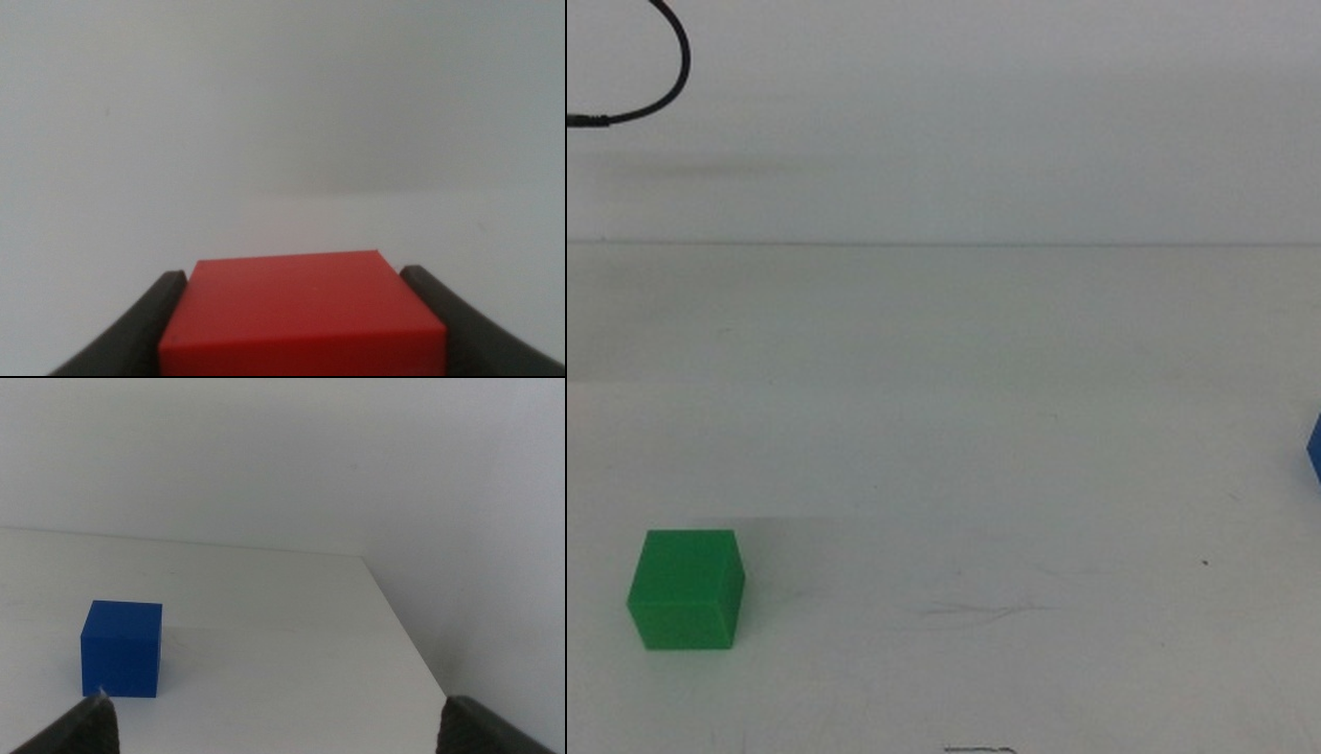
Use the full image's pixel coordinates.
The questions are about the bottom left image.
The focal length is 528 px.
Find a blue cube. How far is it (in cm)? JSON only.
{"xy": [122, 650], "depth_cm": 36.5}
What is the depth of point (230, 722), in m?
0.370
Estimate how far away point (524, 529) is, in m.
0.556
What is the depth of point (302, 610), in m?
0.538
